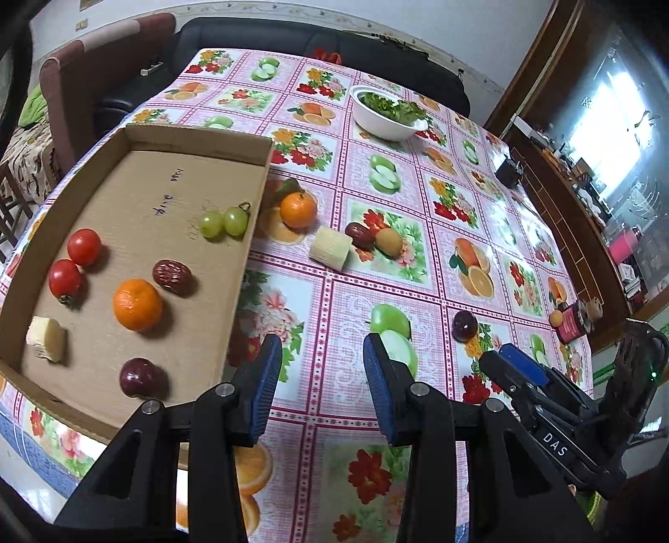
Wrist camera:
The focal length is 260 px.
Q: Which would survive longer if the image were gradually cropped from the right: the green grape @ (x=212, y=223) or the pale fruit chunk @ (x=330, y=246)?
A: The green grape.
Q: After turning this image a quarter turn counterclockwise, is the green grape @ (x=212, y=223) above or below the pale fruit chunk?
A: Below.
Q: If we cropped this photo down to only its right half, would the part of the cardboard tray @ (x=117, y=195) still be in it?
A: No.
